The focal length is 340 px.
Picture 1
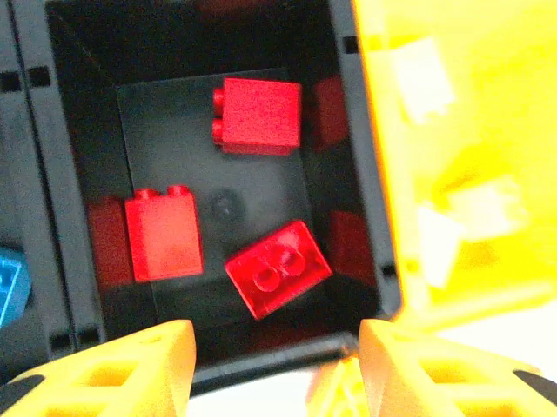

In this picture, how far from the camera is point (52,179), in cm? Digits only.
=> 11.4
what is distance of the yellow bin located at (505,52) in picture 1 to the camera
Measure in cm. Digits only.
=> 19.2
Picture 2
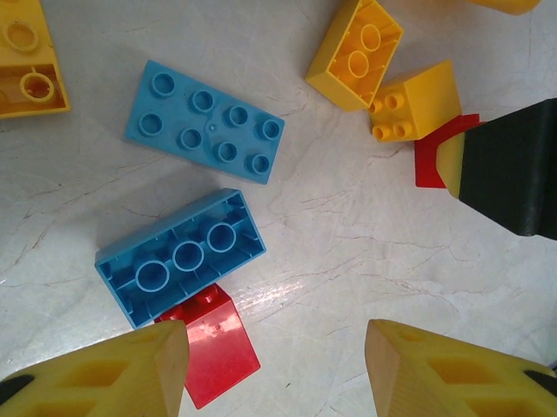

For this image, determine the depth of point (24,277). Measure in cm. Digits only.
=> 13.5
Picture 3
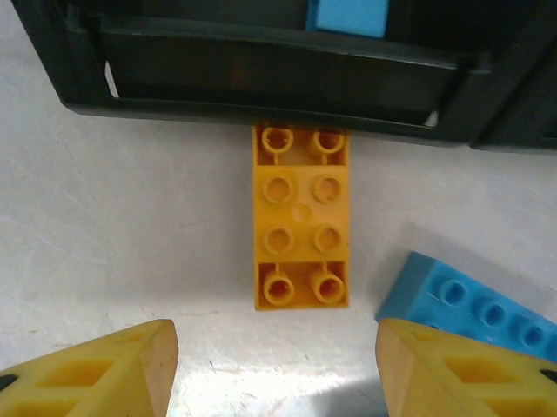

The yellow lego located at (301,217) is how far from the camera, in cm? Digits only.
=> 11.1
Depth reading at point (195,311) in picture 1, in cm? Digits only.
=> 19.6
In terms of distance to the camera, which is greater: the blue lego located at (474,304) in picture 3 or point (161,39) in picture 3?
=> blue lego located at (474,304) in picture 3
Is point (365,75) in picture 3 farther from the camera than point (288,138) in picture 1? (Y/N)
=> N
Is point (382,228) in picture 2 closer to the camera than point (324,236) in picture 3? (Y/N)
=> N
